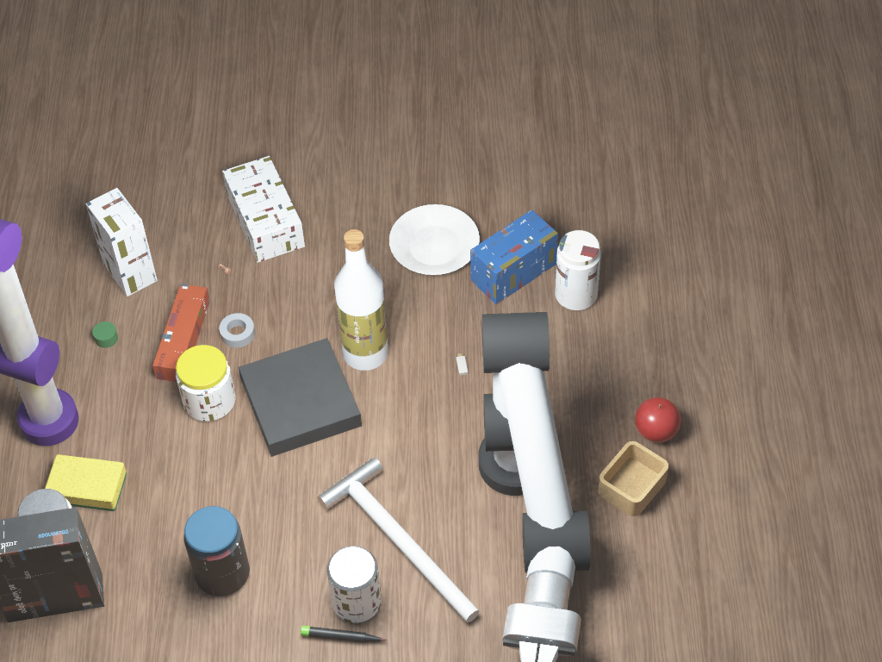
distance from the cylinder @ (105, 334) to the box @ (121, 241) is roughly 0.16 metres
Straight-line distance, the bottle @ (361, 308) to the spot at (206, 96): 0.72 metres.
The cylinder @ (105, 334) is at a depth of 2.89 metres.
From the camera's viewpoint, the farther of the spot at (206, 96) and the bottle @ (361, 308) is the spot at (206, 96).
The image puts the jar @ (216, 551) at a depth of 2.51 metres.
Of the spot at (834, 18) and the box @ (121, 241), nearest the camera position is the box @ (121, 241).
